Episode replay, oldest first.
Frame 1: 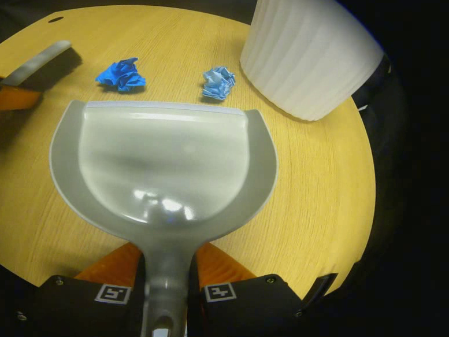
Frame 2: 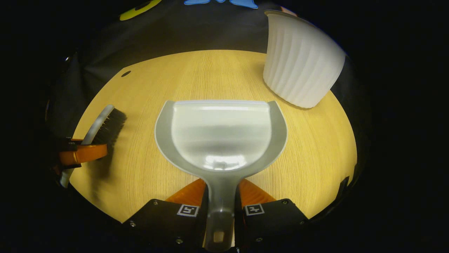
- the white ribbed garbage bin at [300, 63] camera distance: 12.7 centimeters.
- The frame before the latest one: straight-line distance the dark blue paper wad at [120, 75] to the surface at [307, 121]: 29.3 centimeters.
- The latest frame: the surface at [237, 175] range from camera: 12.7 centimeters.
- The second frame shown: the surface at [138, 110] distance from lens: 19.8 centimeters.
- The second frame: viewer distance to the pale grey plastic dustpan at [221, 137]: 16.6 centimeters.
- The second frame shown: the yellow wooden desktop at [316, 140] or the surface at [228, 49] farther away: The surface at [228, 49].
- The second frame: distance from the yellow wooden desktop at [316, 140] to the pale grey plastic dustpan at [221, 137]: 20.0 centimeters.
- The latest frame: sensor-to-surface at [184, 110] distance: 17.9 centimeters.
